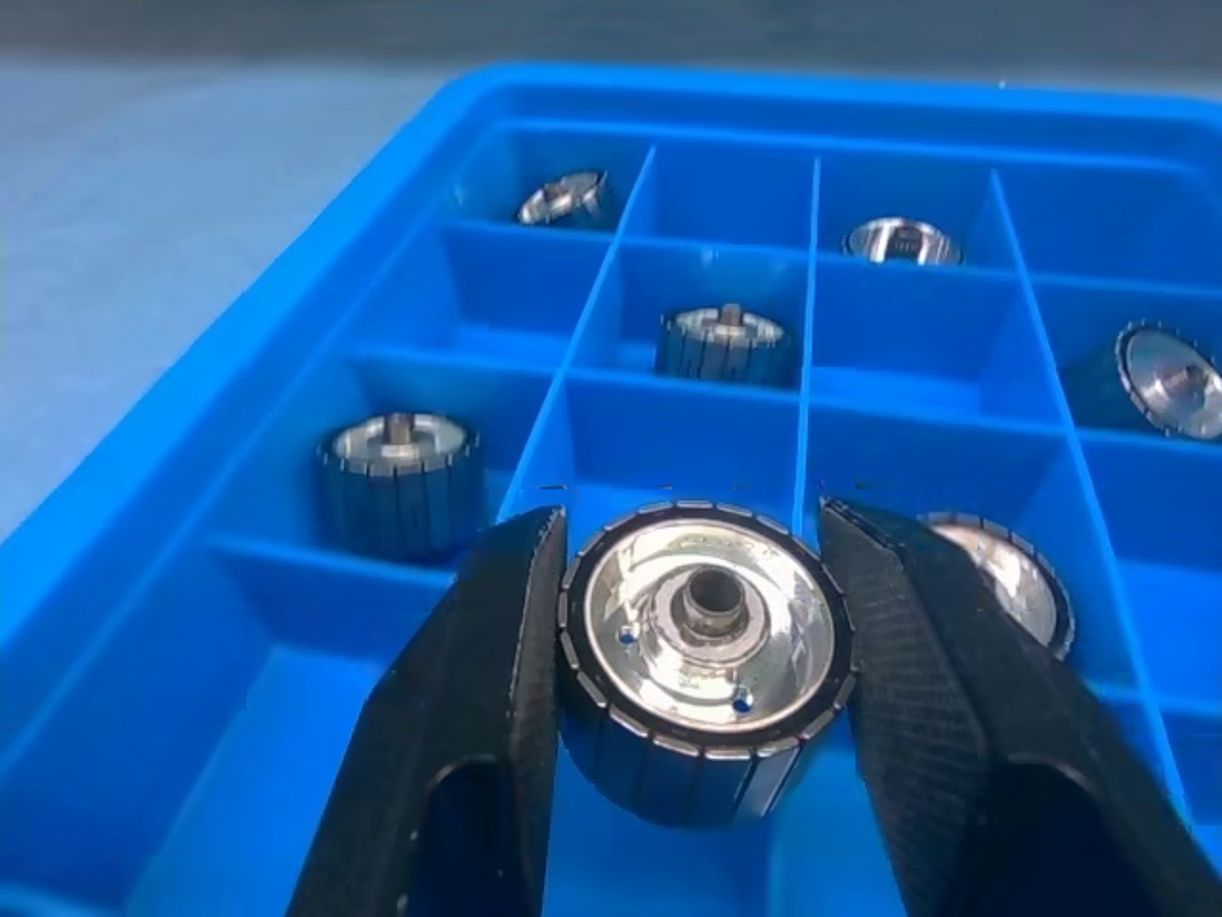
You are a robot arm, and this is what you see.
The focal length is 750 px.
Width-wise, the held roller @ (703, 652) comes in at 0.03 meters.
The distance between the camera and the held roller @ (703, 652) comes out to 0.09 meters.
